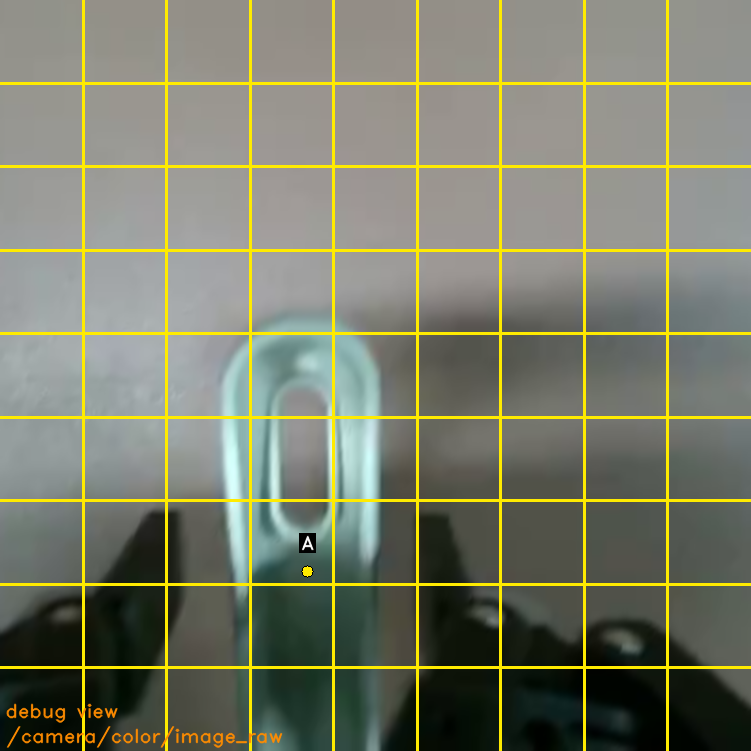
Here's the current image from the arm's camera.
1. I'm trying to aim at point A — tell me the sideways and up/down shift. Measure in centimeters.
Right by 0.2 cm; down by 0.3 cm
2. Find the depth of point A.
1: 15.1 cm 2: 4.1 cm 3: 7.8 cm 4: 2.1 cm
1
